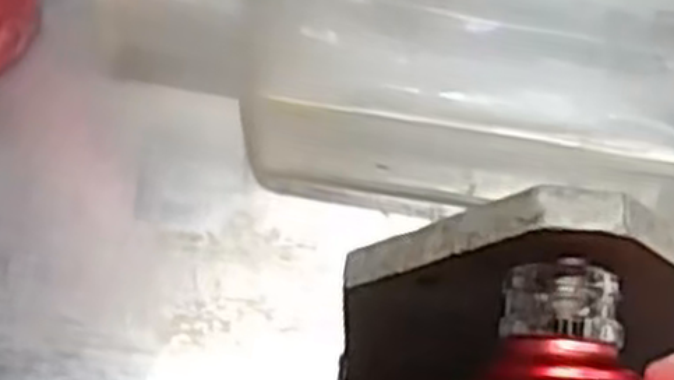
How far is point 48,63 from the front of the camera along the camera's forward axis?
1.299 feet

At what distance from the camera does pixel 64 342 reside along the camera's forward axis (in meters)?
0.347

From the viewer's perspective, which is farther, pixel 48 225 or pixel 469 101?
pixel 48 225

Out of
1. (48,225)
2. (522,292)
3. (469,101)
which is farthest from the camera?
(48,225)

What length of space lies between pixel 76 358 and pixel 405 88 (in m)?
0.131

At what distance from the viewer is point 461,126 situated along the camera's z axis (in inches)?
13.10

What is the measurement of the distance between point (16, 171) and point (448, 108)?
14.8 centimetres

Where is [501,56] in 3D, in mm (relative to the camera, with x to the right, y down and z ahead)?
(50, -40, 335)

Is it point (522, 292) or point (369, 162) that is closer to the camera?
point (522, 292)

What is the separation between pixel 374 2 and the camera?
346 millimetres

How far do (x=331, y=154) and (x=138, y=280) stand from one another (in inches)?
2.94

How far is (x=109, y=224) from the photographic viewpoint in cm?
36.8

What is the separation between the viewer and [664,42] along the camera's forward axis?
0.339 m

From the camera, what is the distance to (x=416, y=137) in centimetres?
33.8

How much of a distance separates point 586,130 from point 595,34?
0.104 ft

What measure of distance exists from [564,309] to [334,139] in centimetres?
13.4

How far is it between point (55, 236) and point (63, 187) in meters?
0.018

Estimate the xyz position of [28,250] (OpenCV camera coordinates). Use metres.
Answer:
(-0.099, 0.020, 0.362)

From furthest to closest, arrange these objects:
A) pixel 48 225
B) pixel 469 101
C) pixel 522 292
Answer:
pixel 48 225 → pixel 469 101 → pixel 522 292

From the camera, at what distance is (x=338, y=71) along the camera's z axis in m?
0.336

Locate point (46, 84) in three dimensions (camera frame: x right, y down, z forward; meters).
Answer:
(-0.100, -0.036, 0.392)

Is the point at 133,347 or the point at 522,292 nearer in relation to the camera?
the point at 522,292

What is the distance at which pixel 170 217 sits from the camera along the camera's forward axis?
370 millimetres
